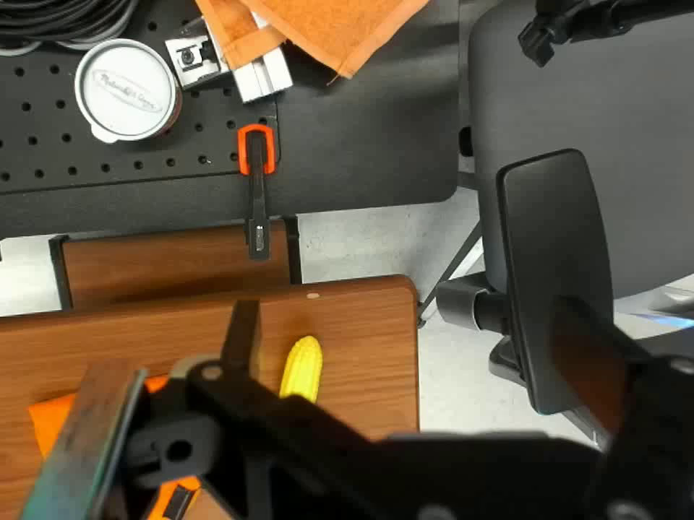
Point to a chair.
(554, 282)
